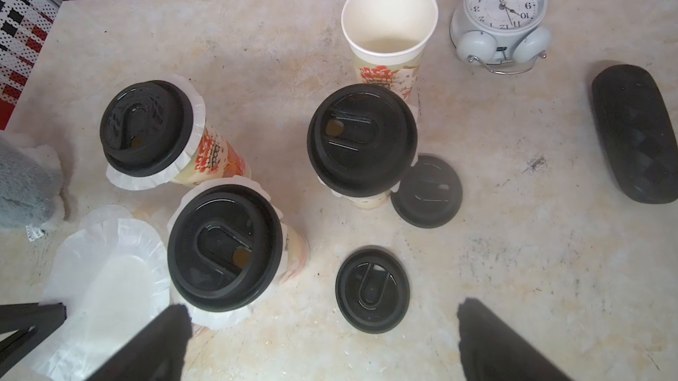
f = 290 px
Q1. From the camera's perspective, if the gripper moves sideways to knock the uncovered cup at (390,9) aside, is the gripper side closest to the uncovered cup its left or right?
A1. right

Q2. Sorting the black lid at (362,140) and the uncovered cup by pixel row counted from the top, smallest first, which ends up first in the list: the uncovered cup or the black lid?
A2. the uncovered cup

